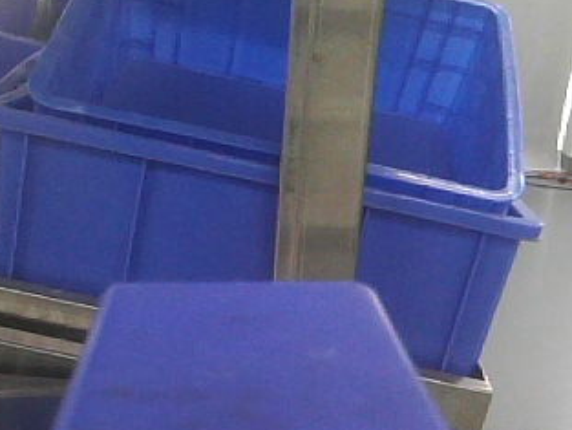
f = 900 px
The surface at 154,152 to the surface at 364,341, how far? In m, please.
About 0.666 metres, straight-line.

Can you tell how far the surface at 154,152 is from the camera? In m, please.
Depth: 0.749 metres.

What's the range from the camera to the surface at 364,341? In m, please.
I'd say 0.097 metres.

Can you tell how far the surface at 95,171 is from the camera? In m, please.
Approximately 0.757 metres.

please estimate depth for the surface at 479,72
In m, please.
Its depth is about 0.974 metres.

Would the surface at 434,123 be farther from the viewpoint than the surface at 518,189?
yes

